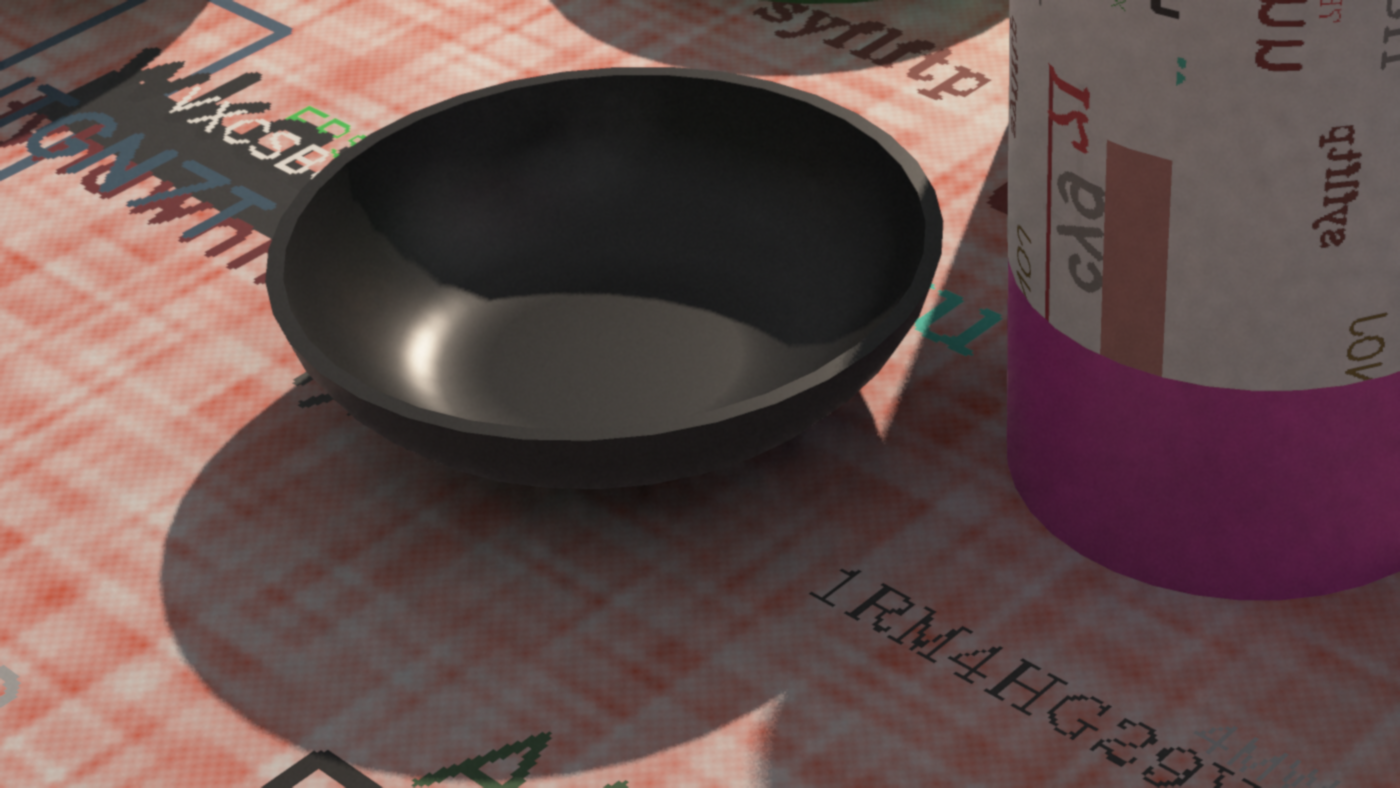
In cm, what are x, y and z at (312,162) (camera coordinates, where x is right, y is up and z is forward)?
(-7.6, 4.5, 55.5)

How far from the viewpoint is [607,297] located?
1.652 ft

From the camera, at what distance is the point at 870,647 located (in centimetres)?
43.0

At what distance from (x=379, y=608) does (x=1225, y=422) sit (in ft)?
0.440

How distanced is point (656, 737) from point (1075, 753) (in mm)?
61

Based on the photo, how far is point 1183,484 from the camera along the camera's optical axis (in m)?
0.424

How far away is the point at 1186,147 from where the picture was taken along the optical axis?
0.390m

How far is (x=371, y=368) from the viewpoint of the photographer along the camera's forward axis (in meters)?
0.479

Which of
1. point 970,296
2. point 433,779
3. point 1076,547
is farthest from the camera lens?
point 970,296

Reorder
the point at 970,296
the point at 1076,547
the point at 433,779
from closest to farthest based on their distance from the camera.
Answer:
the point at 433,779, the point at 1076,547, the point at 970,296

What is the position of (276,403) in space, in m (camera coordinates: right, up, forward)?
(-0.073, -0.002, 0.490)

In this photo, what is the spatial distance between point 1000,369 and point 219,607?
13.9 cm

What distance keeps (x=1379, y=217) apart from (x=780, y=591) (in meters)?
0.110

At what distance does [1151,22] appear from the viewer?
38.2 cm

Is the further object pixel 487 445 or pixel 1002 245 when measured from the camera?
pixel 1002 245

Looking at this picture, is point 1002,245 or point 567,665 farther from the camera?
point 1002,245

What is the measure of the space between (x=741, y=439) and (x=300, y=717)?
0.079m

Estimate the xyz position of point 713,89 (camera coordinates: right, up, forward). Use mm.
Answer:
(2, 55, 514)

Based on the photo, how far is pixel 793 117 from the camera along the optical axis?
0.508m

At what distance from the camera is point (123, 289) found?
0.522 meters

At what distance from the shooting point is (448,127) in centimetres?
51.2

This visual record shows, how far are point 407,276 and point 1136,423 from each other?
0.471 ft

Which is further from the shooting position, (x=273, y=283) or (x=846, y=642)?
(x=273, y=283)
